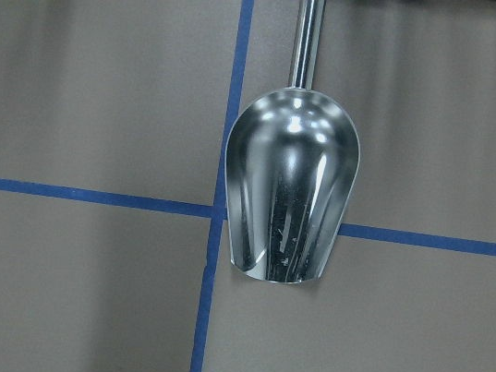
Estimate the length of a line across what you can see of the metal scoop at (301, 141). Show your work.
Actual size ≈ 9.5 cm
Edges: (228, 141), (358, 141)
Size in the image = 358 - 228 = 130 px
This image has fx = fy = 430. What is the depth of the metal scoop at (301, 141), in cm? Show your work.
Depth = focal length × actual size / size in the image = 430 × 9.5 / 130 = 31.4 cm
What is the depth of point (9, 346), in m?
0.360
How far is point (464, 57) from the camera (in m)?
0.345
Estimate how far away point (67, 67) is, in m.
0.367
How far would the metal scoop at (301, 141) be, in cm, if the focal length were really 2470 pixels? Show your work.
Depth = focal length × actual size / size in the image = 2470 × 9.5 / 130 = 180.5 cm
